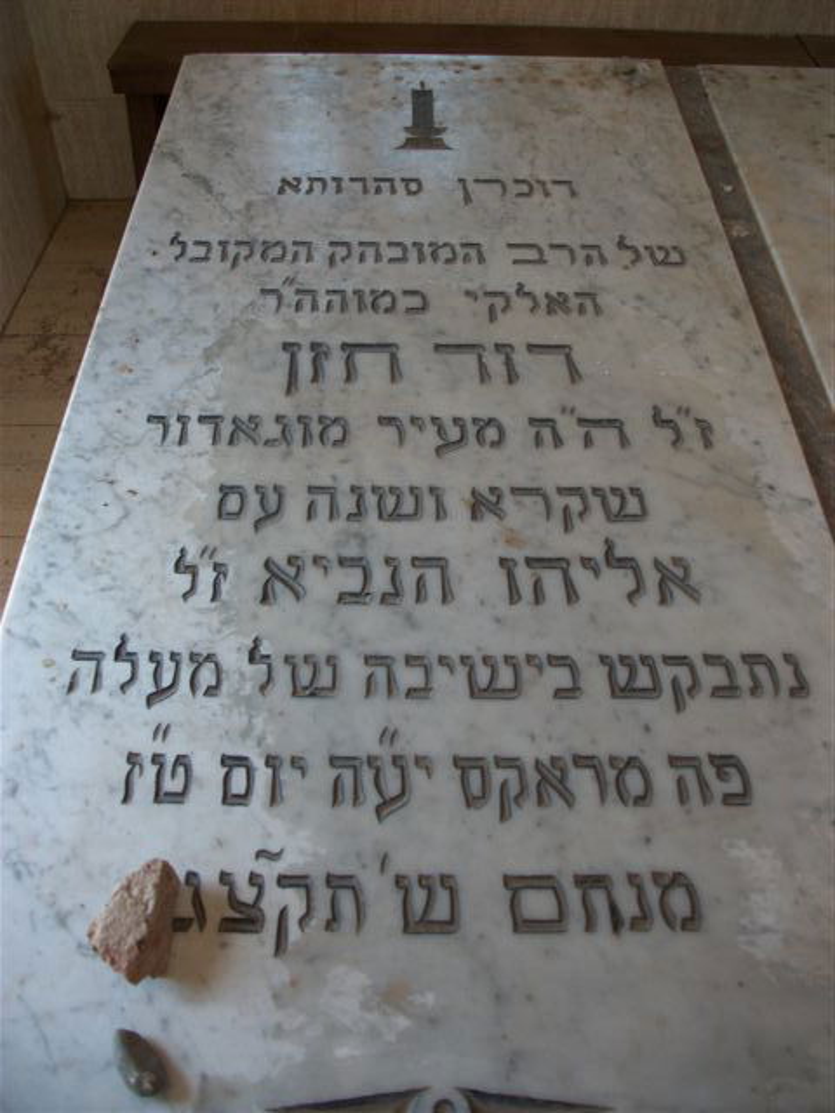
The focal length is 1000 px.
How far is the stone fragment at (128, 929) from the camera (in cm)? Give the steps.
Endpoints: (139, 866), (138, 983)
Real span ≈ 9.5 cm
Apparent span = √((139 - 138)² + (983 - 866)²) = 117 px
Distance from the camera = focal length · real span / apparent span = 1000 · 9.5 / 117 = 81.2 cm
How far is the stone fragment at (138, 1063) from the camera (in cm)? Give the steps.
Endpoints: (134, 1031), (145, 1098)
Real span ≈ 5.1 cm
Apparent span = √((145 - 134)² + (1098 - 1031)²) = 68 px
Distance from the camera = focal length · real span / apparent span = 1000 · 5.1 / 68 = 75.0 cm
